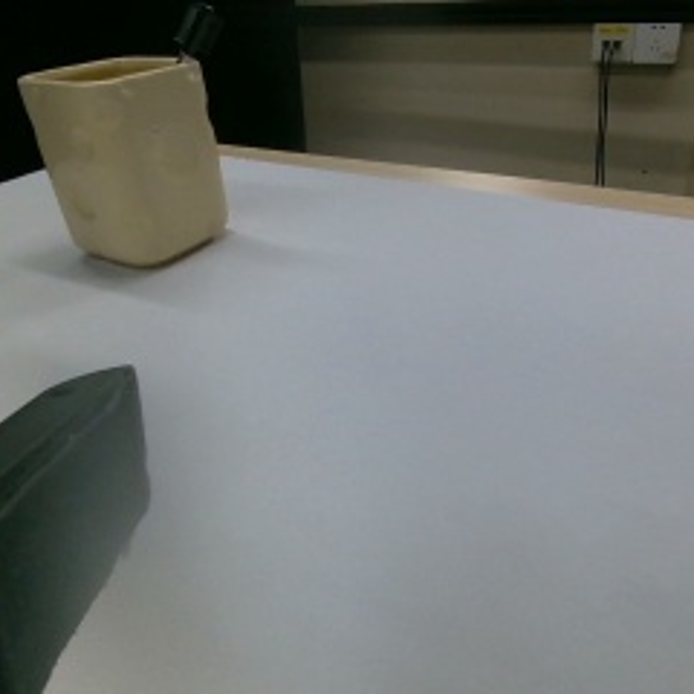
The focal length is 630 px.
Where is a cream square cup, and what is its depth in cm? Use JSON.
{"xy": [117, 108], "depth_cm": 33.0}
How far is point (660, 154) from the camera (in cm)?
137.4
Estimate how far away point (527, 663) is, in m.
0.158
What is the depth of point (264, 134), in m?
1.286
